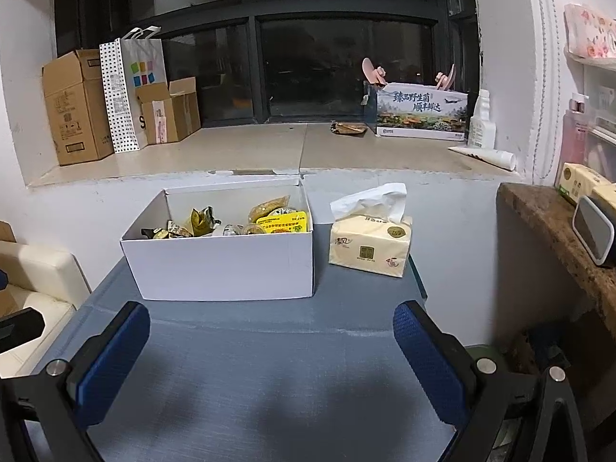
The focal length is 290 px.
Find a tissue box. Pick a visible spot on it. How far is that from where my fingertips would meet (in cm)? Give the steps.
Where the fingertips would meet: at (271, 300), depth ≈ 12.9 cm
Tissue box: at (365, 243), depth ≈ 45.8 cm
Forward = object depth − fingertip depth = 45.8 − 12.9 = 32.9 cm
Right of the fingertips ≈ 15.6 cm
Down from the fingertips ≈ 0.3 cm
Total distance = √(forward² + right² + down²) = √(32.9² + 15.6² + 0.3²) = 36.4 cm
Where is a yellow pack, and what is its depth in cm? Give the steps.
Position in the image: (293, 222)
Edge pixels: (257, 224), (307, 221)
Size in the image = √((307 − 257)² + (224 − 221)²) = 50 px
Actual size ≈ 8.4 cm
Distance = focal length × actual size / size in the image = 290 × 8.4 / 50 = 48.7 cm
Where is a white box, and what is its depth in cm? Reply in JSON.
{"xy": [256, 267], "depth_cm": 41.6}
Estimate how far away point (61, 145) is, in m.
0.862
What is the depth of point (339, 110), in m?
1.037
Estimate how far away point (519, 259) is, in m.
0.587
